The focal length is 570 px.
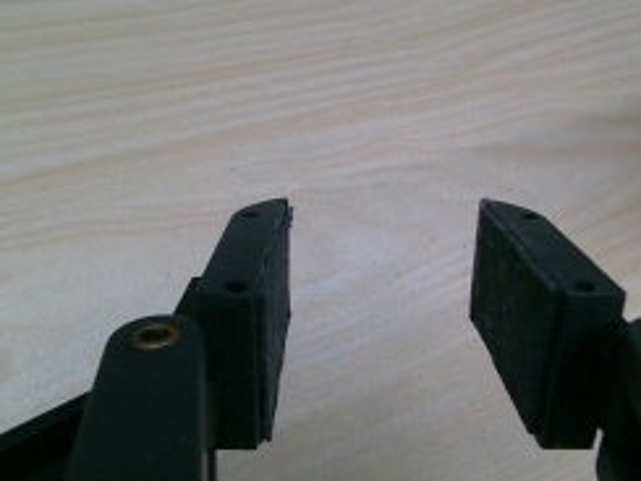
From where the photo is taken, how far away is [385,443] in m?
0.138

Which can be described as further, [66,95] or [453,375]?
[66,95]

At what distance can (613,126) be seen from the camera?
204 mm

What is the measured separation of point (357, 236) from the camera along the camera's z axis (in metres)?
0.169

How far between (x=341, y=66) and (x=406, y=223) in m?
0.069

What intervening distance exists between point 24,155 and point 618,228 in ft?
0.611

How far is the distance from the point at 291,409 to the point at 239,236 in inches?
2.44

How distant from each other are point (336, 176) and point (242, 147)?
0.103ft

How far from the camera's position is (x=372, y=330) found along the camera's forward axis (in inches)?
6.04

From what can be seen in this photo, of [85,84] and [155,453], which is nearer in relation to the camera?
[155,453]

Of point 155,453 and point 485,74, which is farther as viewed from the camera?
point 485,74

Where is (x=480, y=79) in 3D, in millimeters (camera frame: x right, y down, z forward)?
(60, -60, 210)

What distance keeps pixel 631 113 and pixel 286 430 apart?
17.2 centimetres

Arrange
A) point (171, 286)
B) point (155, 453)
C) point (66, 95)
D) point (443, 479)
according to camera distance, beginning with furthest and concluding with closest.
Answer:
point (66, 95) → point (171, 286) → point (443, 479) → point (155, 453)

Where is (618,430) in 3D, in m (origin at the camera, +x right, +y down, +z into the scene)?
(0.040, 0.025, 0.073)

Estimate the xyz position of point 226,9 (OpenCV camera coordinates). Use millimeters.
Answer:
(-35, -87, 216)

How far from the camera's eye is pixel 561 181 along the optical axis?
187mm

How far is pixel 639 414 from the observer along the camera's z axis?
0.067m

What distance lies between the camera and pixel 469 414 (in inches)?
5.65

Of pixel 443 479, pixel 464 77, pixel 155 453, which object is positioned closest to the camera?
pixel 155 453

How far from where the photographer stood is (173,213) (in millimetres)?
167

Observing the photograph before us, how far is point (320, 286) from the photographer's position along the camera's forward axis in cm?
15.9

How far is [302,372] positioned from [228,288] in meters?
0.070
